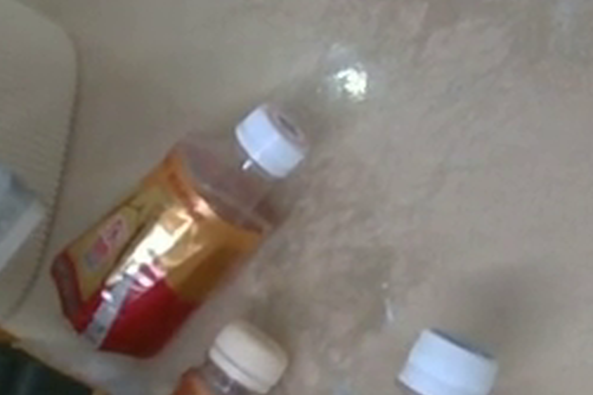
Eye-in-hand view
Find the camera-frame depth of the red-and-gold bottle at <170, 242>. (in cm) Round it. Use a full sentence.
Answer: The z-distance from the camera to the red-and-gold bottle at <170, 242> is 40 centimeters.
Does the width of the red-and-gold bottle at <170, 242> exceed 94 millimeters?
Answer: no
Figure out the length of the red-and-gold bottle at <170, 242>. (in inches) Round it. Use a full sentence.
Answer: Tip to tip, the red-and-gold bottle at <170, 242> measures about 5 inches.
